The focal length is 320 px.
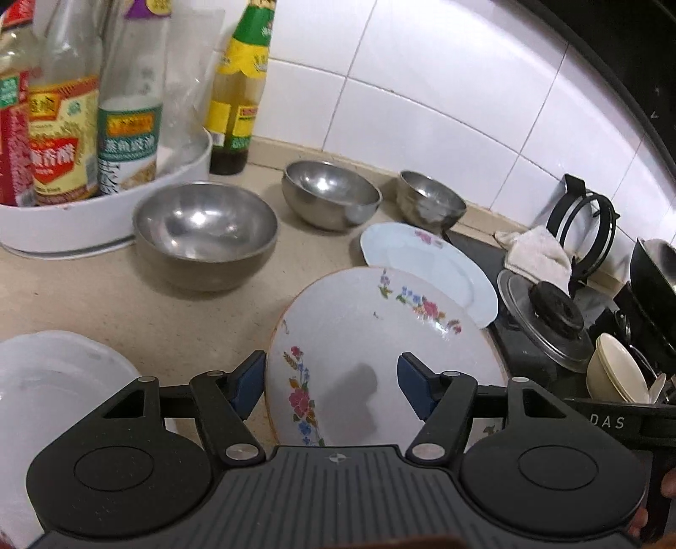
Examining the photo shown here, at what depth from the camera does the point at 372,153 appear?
18.08 inches

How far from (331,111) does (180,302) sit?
0.348 m

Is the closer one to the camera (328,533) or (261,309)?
(328,533)

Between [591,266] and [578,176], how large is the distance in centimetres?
20.8

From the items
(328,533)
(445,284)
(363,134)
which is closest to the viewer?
(328,533)

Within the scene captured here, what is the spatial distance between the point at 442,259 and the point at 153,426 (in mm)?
370

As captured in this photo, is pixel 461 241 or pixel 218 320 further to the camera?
pixel 461 241

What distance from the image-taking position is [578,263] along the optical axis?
57.1 cm

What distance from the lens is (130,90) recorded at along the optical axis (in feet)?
0.559

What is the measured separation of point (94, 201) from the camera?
0.180m

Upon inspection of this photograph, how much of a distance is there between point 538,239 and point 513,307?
239 mm

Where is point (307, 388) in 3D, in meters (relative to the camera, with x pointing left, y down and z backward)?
(0.014, 0.049, -0.146)

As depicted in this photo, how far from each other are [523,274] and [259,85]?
0.458m

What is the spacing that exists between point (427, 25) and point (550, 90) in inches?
9.62

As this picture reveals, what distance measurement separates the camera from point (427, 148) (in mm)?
454

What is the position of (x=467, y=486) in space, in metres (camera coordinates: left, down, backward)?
(-0.024, 0.037, -0.047)

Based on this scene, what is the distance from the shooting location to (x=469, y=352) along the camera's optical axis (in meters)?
0.205

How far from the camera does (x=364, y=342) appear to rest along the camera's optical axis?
0.183 m

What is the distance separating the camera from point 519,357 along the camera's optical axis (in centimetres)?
28.7

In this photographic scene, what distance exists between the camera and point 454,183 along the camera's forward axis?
0.497 meters

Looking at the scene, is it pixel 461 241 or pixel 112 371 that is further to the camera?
pixel 461 241

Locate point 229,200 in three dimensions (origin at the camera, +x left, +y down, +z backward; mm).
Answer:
(93, -75, -258)

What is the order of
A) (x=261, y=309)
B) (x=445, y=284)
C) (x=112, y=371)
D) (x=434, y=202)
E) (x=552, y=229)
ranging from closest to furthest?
(x=112, y=371), (x=261, y=309), (x=445, y=284), (x=434, y=202), (x=552, y=229)
